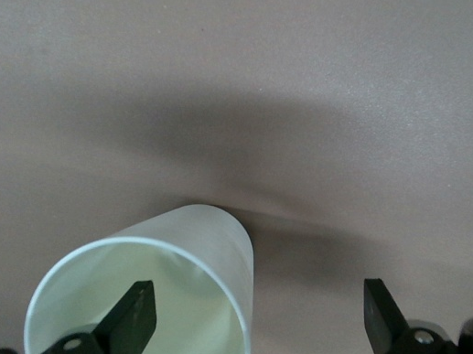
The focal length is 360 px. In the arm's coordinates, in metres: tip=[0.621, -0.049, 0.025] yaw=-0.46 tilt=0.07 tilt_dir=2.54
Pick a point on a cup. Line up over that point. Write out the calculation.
Cup: at (193, 250)
Where the gripper would land: (258, 283)
Offset right in the image ≈ -0.014 m
Offset up in the image ≈ 0.035 m
Image right, in the arm's axes = (cos(yaw), sin(yaw)) = (cos(-0.46), sin(-0.46)) = (0.896, -0.444)
Image up, in the arm's axes = (-sin(yaw), cos(yaw)) = (0.444, 0.896)
Move = offset right × image right + offset up × image up = -0.014 × (0.896, -0.444) + 0.035 × (0.444, 0.896) = (0.003, 0.038) m
New position = tip + move = (0.621, -0.049) + (0.003, 0.038) = (0.624, -0.011) m
Length of the move = √(0.003² + 0.038²) = 0.038 m
Lined up already (within 0.02 m)? 0.038 ≥ 0.02, so no
